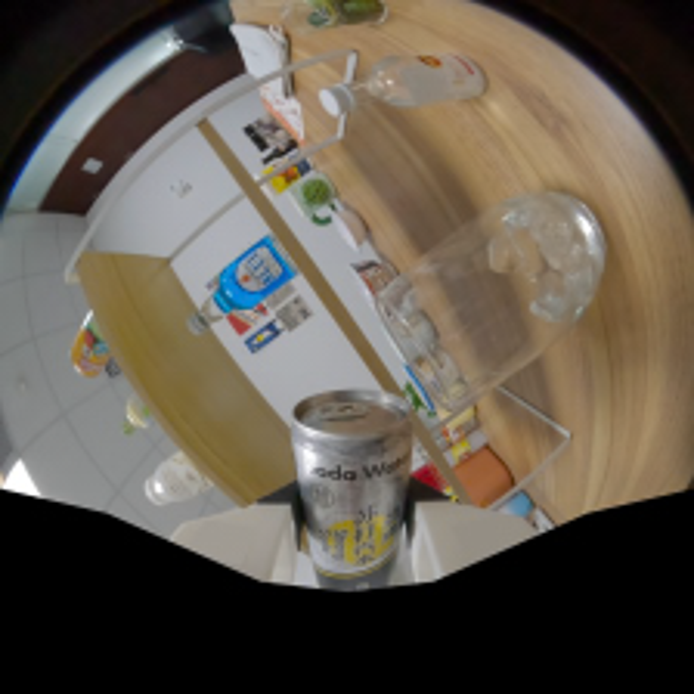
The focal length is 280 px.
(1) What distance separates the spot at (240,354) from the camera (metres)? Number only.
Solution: 2.027
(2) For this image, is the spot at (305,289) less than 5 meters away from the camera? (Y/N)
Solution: Y
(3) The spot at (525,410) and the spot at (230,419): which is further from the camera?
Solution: spot at (525,410)
